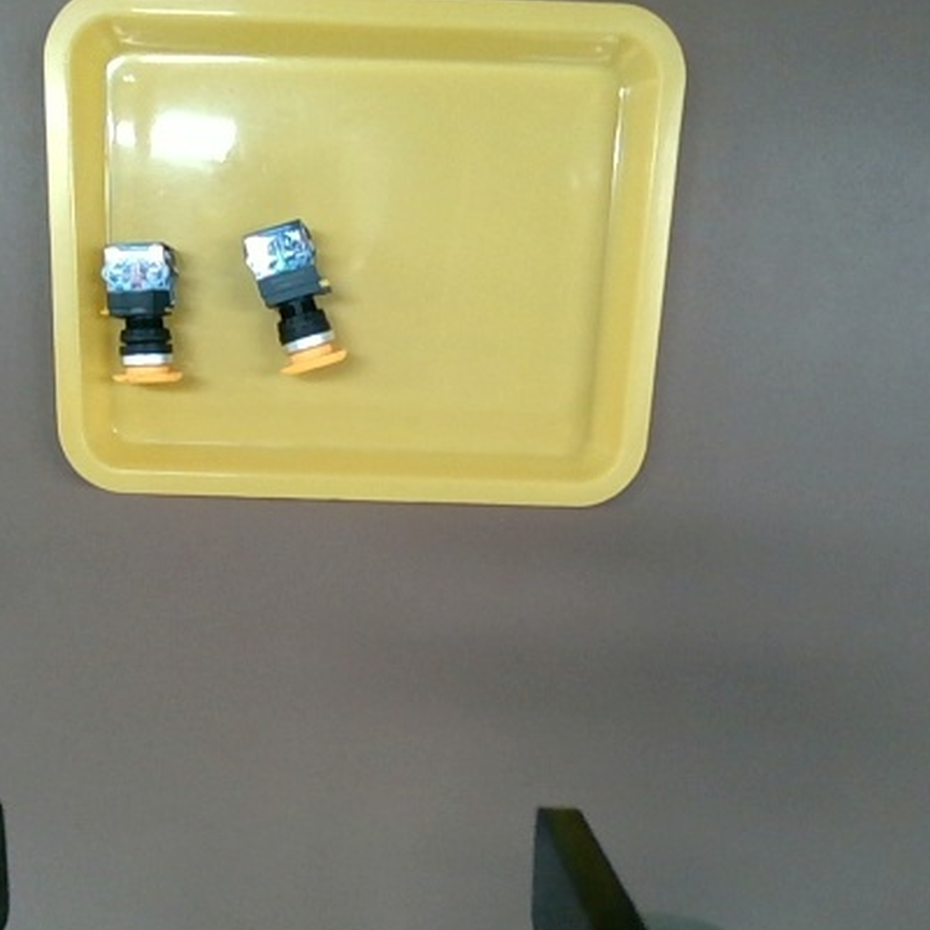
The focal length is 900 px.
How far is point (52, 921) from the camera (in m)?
0.609
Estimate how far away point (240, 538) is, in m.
0.547
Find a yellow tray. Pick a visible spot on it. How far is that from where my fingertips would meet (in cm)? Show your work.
Where the fingertips would meet: pixel (279, 828), depth ≈ 16.4 cm
Yellow tray: pixel (475, 154), depth ≈ 49.8 cm
Forward = object depth - fingertip depth = 49.8 - 16.4 = 33.4 cm
Right of the fingertips ≈ 8.7 cm
Down from the fingertips ≈ -25.2 cm
Total distance = √(forward² + right² + down²) = √(33.4² + 8.7² + (-25.2)²) = 42.7 cm
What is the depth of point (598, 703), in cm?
57.0
